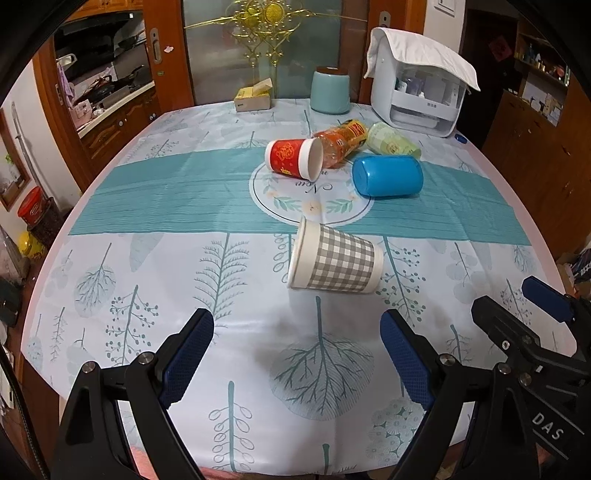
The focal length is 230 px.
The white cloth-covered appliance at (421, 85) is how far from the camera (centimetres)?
42 centimetres
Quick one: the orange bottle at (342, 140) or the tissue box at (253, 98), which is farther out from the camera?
The tissue box
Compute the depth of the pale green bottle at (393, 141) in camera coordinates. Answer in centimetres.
36 centimetres
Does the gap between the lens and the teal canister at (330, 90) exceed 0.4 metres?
Yep
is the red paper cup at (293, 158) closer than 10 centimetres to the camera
Nope
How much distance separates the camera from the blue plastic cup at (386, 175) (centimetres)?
30 centimetres
